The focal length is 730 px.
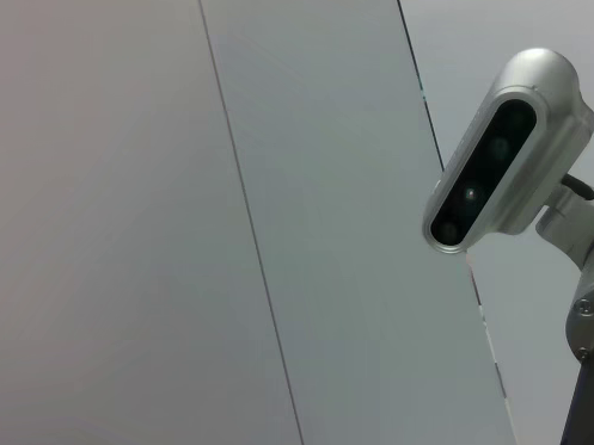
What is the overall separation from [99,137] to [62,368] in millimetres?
159

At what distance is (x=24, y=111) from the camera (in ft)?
1.49

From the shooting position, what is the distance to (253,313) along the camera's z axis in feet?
1.88

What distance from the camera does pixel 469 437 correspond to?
2.647 feet

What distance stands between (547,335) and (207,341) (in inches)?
20.27

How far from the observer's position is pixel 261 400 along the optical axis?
1.817 feet

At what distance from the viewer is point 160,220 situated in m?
0.52

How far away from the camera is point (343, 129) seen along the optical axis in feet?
2.47

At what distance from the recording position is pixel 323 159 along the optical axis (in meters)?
0.71

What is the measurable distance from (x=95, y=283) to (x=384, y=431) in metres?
0.34

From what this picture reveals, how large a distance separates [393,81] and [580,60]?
0.20 meters

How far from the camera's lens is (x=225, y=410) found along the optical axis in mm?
521

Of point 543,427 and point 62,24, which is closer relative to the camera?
point 62,24

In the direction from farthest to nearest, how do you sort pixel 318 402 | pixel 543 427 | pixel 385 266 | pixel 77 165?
pixel 543 427 → pixel 385 266 → pixel 318 402 → pixel 77 165

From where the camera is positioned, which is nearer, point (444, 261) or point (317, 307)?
point (317, 307)

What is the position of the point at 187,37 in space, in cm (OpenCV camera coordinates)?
(-8.9, -15.0, 59.6)

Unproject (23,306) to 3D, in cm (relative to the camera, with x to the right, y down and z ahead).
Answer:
(-15.7, 4.8, 41.8)

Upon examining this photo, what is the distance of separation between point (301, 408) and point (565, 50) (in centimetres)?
50.7

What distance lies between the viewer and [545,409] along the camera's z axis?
886mm

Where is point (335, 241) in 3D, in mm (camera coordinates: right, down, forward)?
(36, 18, 691)

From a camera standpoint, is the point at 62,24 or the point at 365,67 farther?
the point at 365,67

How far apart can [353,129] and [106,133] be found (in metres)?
0.33

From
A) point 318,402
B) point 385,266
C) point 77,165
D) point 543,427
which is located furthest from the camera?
point 543,427
